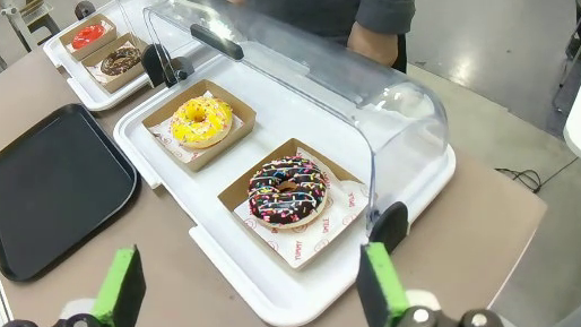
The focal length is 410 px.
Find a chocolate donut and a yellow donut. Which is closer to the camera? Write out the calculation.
Chocolate donut: at (287, 192), depth: about 45.5 cm
Yellow donut: at (202, 120), depth: about 60.4 cm
Comparison: 45.5 < 60.4
Closer to the camera: chocolate donut
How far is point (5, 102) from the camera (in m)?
0.890
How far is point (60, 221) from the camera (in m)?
0.574
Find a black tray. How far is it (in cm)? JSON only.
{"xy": [54, 187], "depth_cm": 63.0}
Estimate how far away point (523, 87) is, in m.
1.504
